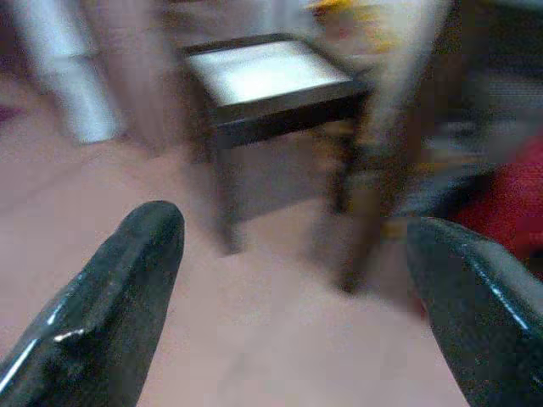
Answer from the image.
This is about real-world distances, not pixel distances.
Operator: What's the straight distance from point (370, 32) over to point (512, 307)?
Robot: 96.6 cm.
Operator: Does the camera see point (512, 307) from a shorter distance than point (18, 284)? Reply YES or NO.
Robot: YES.
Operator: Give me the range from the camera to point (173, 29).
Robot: 88.3 cm.
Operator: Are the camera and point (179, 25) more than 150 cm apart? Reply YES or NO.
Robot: NO.
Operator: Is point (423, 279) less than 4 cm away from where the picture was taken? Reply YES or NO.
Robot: NO.
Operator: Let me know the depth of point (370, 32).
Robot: 88.4 cm.
